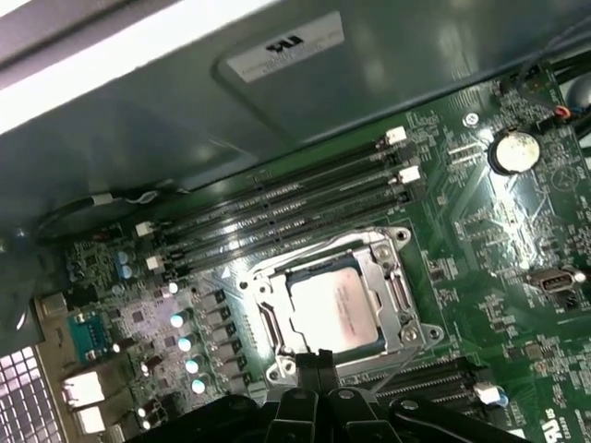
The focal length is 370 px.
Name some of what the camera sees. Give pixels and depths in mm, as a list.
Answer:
- board [489, 231]: 190 mm
- socket [399, 297]: 193 mm

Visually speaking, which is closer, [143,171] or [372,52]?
[372,52]

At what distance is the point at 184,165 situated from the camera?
0.570 feet

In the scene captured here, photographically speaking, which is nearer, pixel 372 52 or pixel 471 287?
pixel 372 52

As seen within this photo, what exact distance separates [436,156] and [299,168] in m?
0.073

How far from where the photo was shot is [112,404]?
21.7 centimetres

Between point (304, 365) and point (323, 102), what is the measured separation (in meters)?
0.103

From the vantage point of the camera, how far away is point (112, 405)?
0.216m

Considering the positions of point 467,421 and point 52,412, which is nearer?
point 467,421

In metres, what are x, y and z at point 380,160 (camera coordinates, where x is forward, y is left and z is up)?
(0.194, -0.046, 0.034)

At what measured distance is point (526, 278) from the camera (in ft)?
0.614

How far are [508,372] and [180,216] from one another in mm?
201

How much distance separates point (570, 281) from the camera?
6.76 inches

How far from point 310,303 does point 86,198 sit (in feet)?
0.413

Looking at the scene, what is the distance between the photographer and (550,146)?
0.183 m

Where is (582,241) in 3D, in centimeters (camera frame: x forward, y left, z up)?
(18.2, -14.5, -0.8)

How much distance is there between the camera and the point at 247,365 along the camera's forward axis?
0.715ft

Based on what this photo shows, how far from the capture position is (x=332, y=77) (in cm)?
12.3
